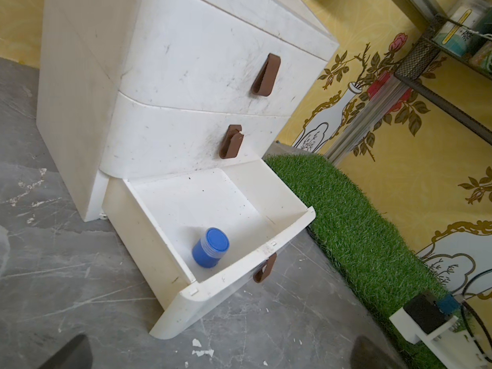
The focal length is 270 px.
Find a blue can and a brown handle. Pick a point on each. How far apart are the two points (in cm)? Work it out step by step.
Blue can: pixel (211, 247), depth ≈ 30.4 cm
Brown handle: pixel (266, 76), depth ≈ 24.9 cm
Gap in the image plane ≈ 16.7 cm
Depth gap = 30.4 - 24.9 = 5.5 cm
Distance = √(gap in the image plane² + depth gap²) = √(16.7² + 5.5²) = 17.6 cm
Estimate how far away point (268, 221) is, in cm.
43.9
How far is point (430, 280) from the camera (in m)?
0.580
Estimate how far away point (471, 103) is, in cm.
61.7
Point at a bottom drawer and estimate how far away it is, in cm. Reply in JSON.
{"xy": [266, 211], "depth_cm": 43.9}
